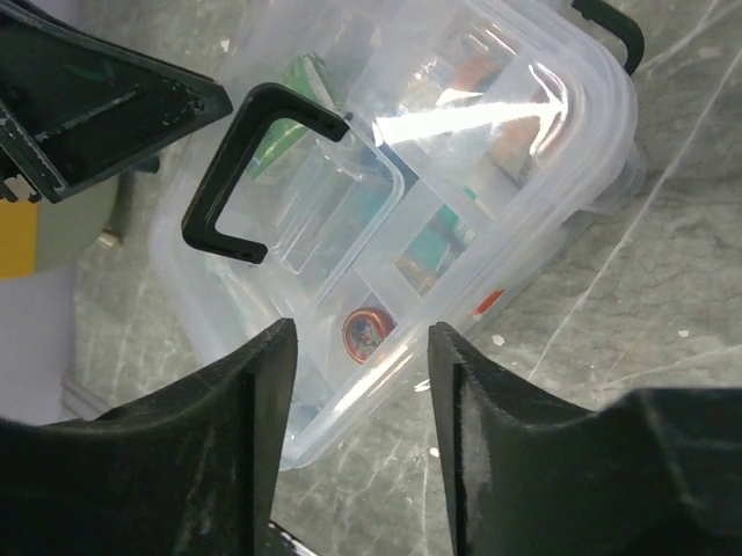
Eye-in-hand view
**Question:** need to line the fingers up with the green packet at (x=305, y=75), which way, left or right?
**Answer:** Hmm, left.

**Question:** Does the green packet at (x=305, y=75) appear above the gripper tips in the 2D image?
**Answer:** Yes.

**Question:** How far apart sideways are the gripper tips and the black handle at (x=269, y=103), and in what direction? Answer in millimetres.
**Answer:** Looks like 36 mm left.

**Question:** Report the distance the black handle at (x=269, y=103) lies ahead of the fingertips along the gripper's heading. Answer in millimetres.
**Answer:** Close to 66 mm.

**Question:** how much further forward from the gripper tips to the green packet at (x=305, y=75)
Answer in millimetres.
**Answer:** About 110 mm along the axis.

